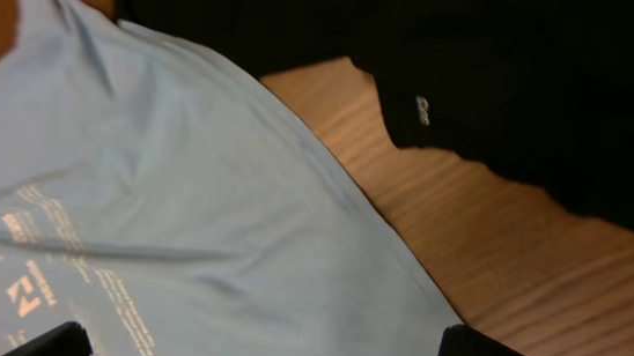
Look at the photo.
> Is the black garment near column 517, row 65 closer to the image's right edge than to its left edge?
yes
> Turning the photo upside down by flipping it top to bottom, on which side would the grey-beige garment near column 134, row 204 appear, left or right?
left
